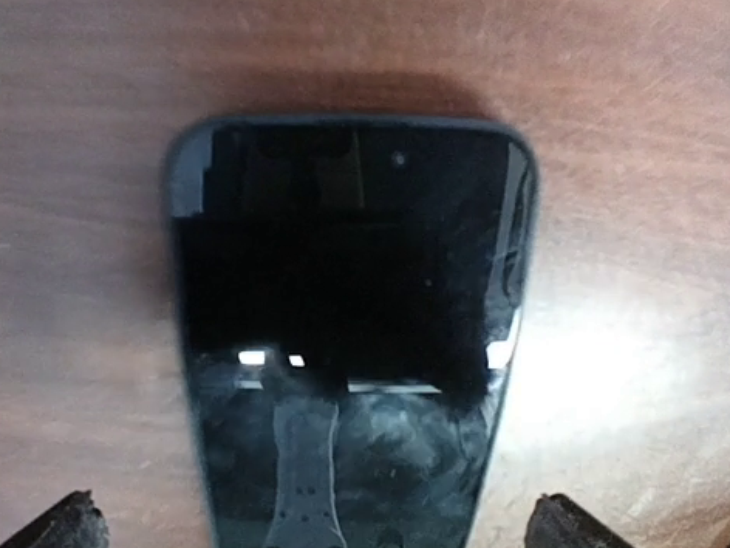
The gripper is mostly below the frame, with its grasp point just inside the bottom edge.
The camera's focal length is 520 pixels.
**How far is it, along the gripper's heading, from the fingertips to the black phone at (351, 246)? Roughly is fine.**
3 centimetres along the approach axis.

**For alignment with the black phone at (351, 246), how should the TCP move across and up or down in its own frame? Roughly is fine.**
Go 1 centimetre right and 5 centimetres up.

